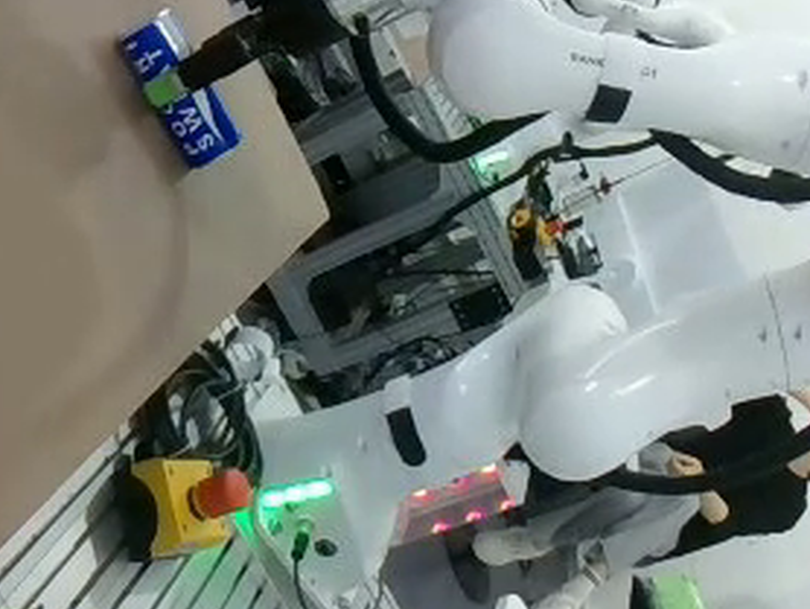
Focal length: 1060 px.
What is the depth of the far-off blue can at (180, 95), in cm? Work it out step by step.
Actual size ≈ 12.8 cm
Endpoints: (143, 28), (216, 158)
Size in pixels = √((216 - 143)² + (158 - 28)²) = 149 px
Depth = focal length · actual size / size in pixels = 1060 · 12.8 / 149 = 91.1 cm
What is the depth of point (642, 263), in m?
2.769
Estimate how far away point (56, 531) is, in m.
0.796
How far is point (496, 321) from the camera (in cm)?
290.2
